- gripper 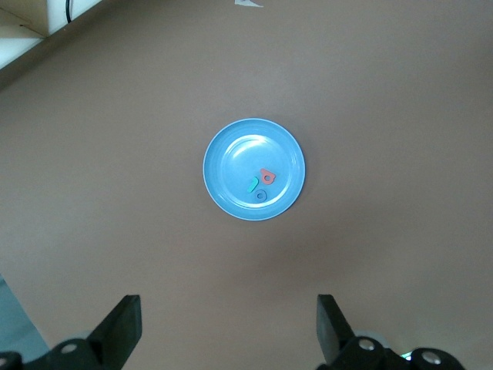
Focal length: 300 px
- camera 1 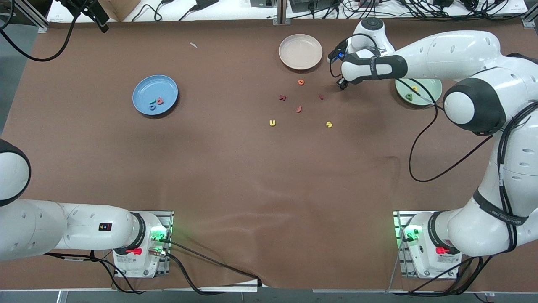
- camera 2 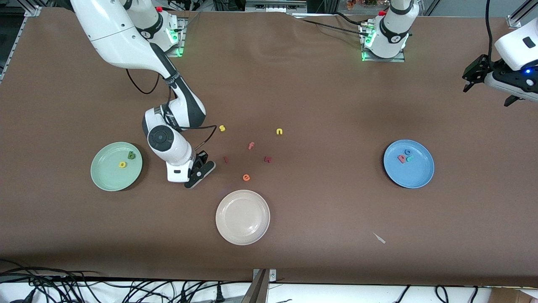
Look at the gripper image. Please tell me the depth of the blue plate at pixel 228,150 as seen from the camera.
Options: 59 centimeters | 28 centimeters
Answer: 59 centimeters
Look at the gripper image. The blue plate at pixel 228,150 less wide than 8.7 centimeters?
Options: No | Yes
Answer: No
